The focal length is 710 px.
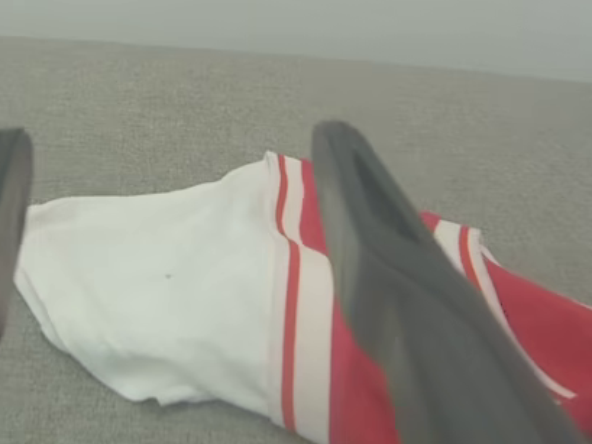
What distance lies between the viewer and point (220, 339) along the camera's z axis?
236 millimetres

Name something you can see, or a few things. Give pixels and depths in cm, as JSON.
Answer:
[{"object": "white sleeve", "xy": [151, 289], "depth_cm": 25.1}]

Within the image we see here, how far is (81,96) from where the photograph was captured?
0.386 meters

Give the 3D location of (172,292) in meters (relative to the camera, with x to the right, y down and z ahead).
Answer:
(-0.043, 0.024, 0.248)

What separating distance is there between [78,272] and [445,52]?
524mm

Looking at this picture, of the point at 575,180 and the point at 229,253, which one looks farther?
the point at 575,180

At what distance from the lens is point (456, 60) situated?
27.76 inches

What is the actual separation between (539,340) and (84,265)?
16.8cm

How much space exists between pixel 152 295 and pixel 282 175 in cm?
9.3

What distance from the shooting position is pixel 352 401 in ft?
0.754

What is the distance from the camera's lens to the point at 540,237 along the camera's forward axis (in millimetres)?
350

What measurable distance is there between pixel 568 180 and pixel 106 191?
0.799 feet

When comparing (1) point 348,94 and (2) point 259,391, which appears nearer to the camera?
(2) point 259,391

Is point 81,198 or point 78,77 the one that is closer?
point 81,198

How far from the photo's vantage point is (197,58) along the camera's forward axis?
45.1 cm

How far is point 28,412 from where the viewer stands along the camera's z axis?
233 millimetres

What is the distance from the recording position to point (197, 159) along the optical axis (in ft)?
1.157

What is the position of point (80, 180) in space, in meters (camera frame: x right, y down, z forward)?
(-0.101, -0.019, 0.322)
